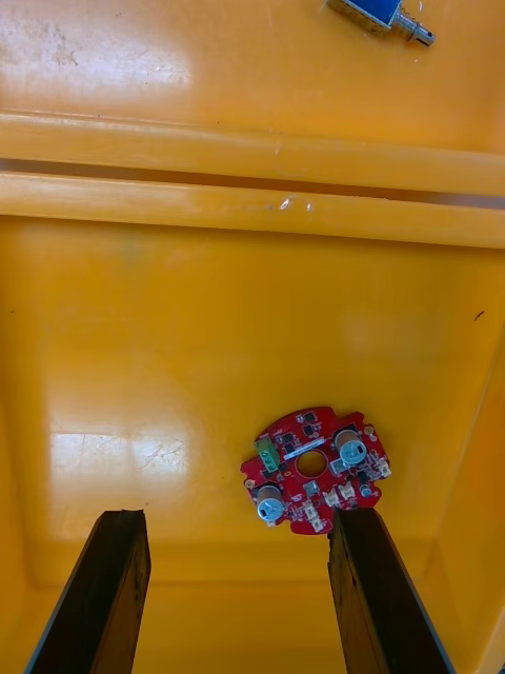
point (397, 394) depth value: 0.261m
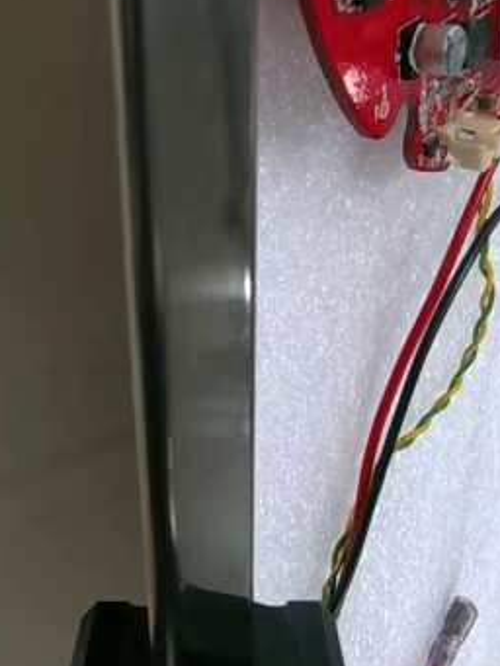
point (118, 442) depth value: 0.147m
